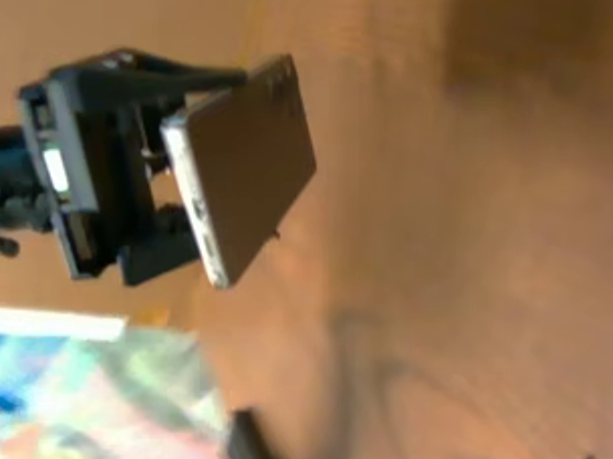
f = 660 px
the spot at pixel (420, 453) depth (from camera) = 41 centimeters.
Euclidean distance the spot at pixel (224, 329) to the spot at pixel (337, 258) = 32 centimeters.
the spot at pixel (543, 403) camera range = 32 centimeters.
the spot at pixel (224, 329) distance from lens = 84 centimeters.
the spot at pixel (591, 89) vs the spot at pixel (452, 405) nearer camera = The spot at pixel (591, 89).
